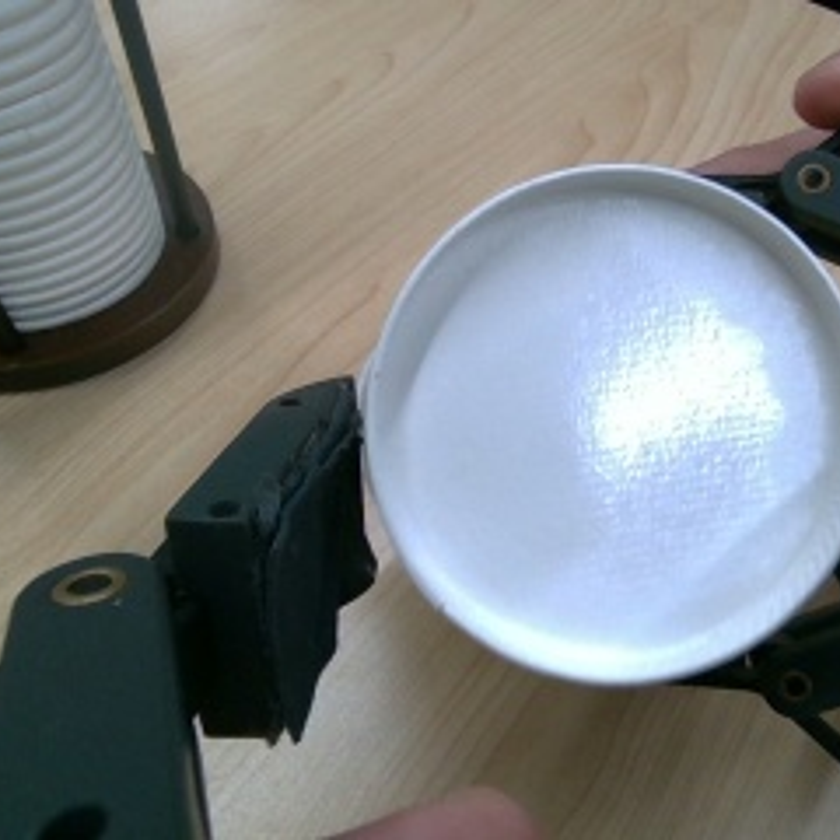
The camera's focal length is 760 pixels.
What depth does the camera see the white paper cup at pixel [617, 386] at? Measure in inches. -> Around 3.6in.
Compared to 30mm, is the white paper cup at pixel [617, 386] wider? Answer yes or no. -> Yes
